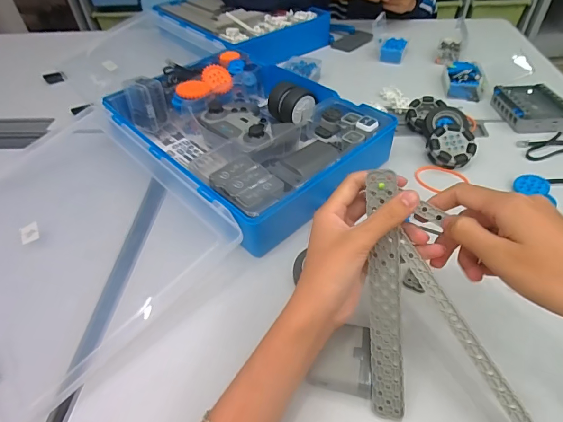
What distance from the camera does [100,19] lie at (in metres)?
2.053

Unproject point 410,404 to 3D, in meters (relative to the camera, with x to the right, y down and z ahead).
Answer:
(0.109, 0.164, 0.313)

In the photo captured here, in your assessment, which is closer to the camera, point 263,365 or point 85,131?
point 263,365

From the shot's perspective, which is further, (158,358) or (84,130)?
(84,130)

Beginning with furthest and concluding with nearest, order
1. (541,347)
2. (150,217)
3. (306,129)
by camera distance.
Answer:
(306,129), (150,217), (541,347)

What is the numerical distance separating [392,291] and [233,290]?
17.7 cm

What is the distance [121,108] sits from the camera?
0.568m

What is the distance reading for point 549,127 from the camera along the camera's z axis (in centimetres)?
55.2

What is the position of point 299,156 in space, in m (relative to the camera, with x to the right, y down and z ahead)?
(0.023, -0.072, 0.488)

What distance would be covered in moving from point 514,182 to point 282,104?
13.31 inches

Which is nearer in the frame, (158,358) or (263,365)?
(263,365)

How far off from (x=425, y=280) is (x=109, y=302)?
1.023ft

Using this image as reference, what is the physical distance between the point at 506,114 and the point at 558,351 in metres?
0.400

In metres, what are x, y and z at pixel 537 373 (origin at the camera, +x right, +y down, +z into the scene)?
(0.229, 0.145, 0.331)

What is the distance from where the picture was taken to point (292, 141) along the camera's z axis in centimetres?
50.8

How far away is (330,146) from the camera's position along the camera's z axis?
0.506 meters

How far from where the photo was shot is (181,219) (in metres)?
0.484

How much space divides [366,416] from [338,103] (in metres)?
0.386

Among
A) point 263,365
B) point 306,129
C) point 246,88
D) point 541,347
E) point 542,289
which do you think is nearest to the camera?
point 542,289

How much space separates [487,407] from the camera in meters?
0.304

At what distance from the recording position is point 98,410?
0.322 meters

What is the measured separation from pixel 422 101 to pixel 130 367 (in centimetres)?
54.8

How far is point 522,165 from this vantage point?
50.8cm
